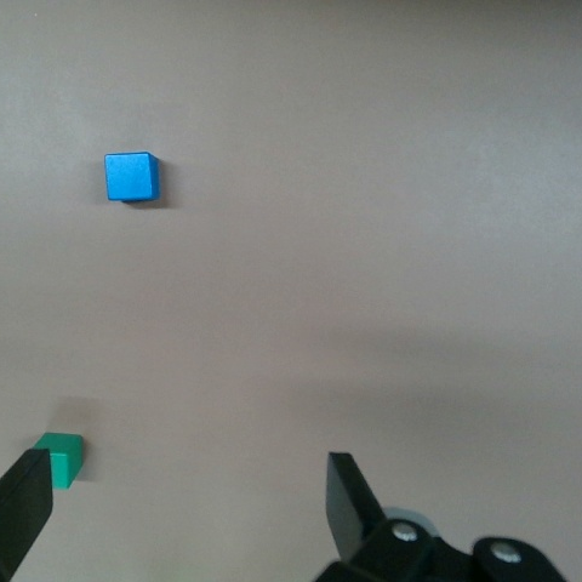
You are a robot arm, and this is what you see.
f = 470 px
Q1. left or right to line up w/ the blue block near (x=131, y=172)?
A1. I'm going with left.

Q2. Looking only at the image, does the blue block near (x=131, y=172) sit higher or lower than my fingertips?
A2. In the image, the blue block near (x=131, y=172) appears higher than the fingertips.

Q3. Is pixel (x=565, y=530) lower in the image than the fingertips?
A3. Yes.

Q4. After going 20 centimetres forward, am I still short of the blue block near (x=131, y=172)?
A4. yes

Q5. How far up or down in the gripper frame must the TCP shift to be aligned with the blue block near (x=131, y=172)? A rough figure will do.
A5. Estimate: 15 centimetres up.

